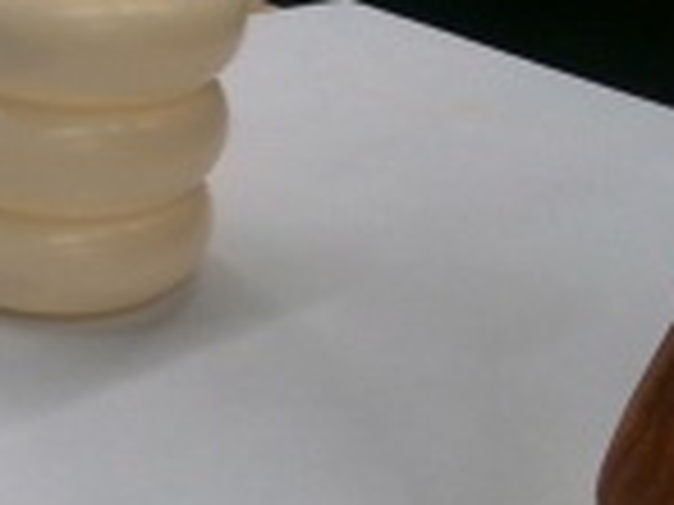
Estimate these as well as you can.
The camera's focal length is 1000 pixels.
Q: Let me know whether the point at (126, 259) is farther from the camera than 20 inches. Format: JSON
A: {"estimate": false}
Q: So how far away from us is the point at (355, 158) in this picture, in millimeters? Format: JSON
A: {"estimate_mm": 448}
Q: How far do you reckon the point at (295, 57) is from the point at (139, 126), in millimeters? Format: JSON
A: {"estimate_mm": 301}
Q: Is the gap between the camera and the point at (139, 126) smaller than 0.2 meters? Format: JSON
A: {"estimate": false}
